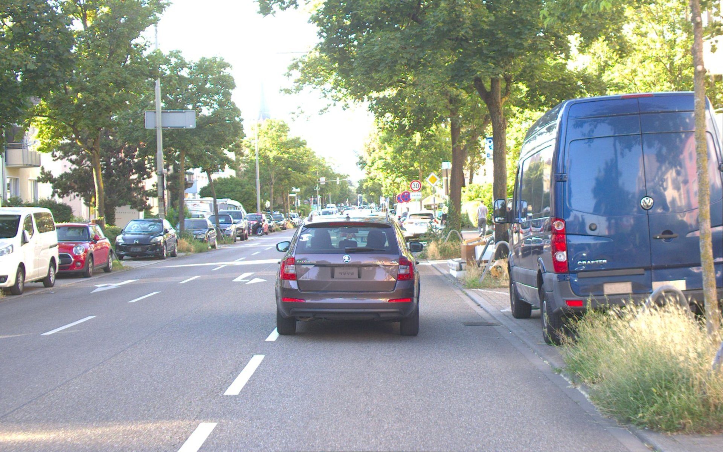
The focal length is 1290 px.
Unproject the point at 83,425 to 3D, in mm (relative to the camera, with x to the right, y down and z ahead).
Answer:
(-1964, 1442, 9196)

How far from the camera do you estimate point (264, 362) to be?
1315 centimetres

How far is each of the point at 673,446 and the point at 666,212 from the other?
499cm

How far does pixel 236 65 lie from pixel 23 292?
1148 inches

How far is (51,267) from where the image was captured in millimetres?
28571

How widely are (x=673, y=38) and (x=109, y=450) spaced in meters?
42.9

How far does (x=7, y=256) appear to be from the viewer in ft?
86.6

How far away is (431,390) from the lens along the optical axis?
1114 centimetres

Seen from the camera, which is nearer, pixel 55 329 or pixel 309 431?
pixel 309 431

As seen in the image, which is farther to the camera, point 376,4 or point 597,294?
point 376,4

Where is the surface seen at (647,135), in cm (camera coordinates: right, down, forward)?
(293, -86, 1311)

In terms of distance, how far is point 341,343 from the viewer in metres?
14.9

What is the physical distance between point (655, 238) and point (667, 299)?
1.67 metres

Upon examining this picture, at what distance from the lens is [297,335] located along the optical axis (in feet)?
49.9

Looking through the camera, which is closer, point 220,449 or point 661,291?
point 220,449

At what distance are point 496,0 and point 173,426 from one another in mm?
18794

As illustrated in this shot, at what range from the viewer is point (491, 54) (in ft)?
81.7

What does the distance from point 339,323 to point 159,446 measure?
637cm

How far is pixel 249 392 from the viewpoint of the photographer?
10890 mm

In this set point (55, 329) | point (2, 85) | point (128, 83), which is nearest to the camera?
point (55, 329)

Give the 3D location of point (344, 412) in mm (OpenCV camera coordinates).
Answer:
(-113, 1451, 9877)

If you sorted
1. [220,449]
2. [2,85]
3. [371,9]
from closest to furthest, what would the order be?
1. [220,449]
2. [2,85]
3. [371,9]

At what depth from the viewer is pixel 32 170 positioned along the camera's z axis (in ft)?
231
